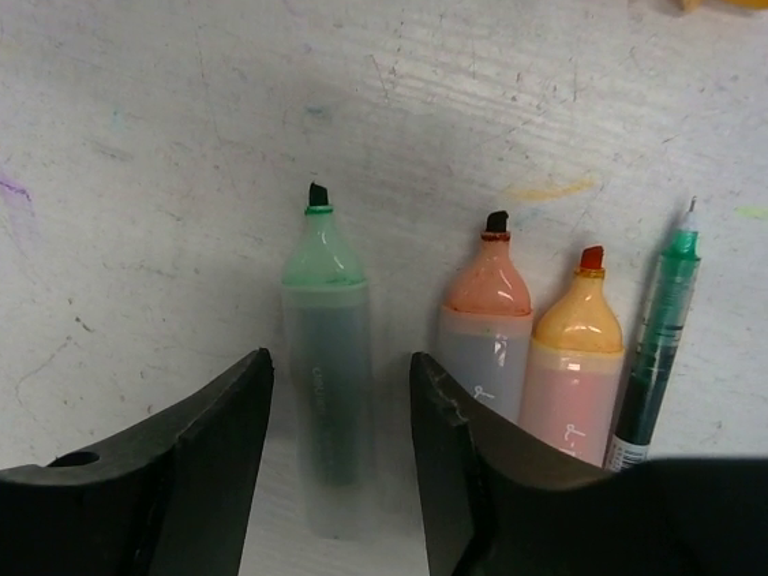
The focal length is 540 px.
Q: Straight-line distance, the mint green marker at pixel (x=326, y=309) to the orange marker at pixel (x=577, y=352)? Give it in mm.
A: About 64 millimeters apart.
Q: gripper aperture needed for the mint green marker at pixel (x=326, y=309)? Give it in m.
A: The mint green marker at pixel (x=326, y=309): about 0.022 meters.
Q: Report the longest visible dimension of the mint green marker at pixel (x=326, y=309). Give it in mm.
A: 105 millimeters end to end.
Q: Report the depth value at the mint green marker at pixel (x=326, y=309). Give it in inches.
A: The camera is 5.5 inches from the mint green marker at pixel (x=326, y=309).
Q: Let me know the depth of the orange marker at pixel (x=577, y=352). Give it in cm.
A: It's roughly 13.3 centimeters from the lens.
